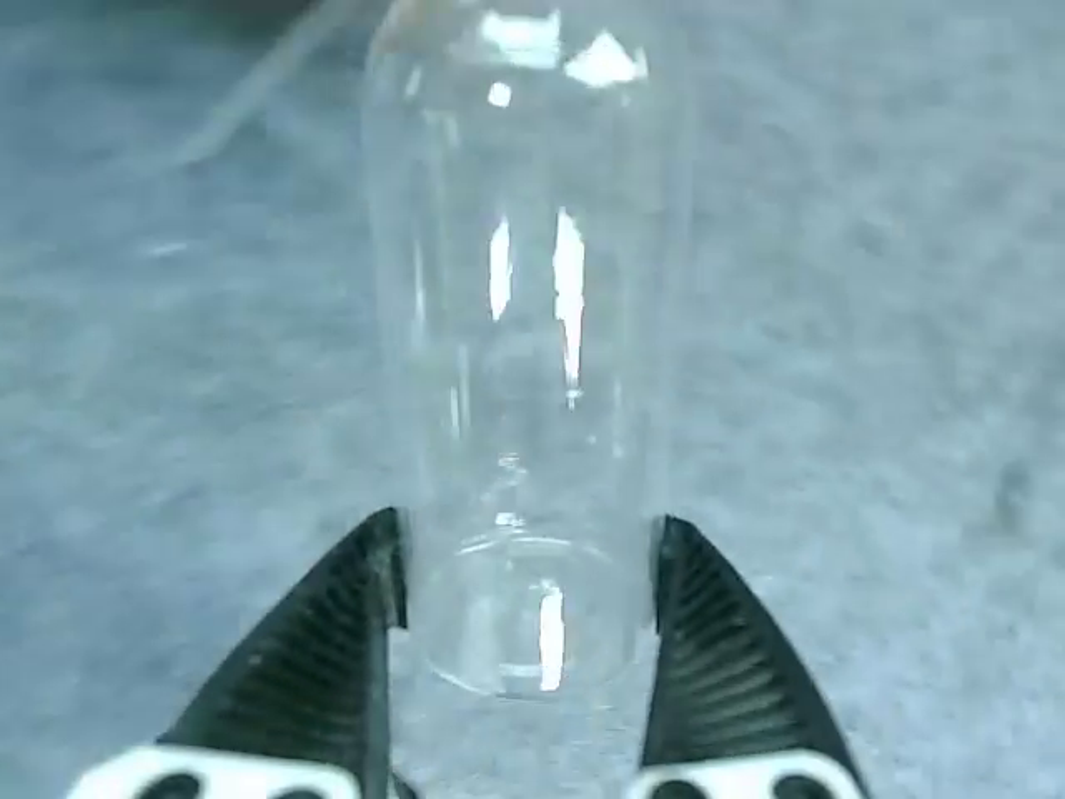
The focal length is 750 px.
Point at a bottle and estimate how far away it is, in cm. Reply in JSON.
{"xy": [526, 124], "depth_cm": 15.6}
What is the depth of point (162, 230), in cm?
18.7
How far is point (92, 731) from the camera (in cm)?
21.2
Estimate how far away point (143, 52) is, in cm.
17.9
